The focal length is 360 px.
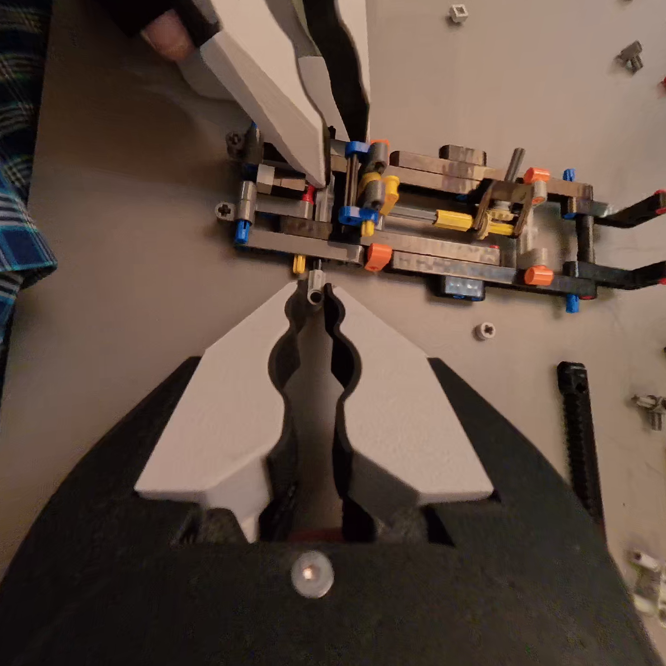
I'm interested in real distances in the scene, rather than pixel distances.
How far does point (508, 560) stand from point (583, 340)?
6.13 inches

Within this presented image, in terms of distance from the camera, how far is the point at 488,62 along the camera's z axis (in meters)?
0.204

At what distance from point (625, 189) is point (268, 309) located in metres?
0.214

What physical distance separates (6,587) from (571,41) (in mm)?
331

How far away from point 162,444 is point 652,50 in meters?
0.348

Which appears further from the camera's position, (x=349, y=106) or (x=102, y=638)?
(x=349, y=106)

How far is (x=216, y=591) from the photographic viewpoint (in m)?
0.048

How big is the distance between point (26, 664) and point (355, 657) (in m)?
0.037

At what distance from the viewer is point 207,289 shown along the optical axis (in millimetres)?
146

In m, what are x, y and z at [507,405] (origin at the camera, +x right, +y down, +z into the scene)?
(0.076, 0.031, 0.164)

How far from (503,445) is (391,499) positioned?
2.5 centimetres

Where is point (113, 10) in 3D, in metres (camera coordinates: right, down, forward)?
(-0.069, -0.102, 0.108)

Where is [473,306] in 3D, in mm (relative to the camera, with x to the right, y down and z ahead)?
(64, -13, 171)

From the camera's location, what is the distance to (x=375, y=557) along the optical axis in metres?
0.052

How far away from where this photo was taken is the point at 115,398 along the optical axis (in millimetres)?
131

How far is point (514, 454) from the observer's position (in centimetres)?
7.3

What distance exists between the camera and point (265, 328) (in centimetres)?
10.4

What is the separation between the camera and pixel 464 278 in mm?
163

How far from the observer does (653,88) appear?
0.227 meters
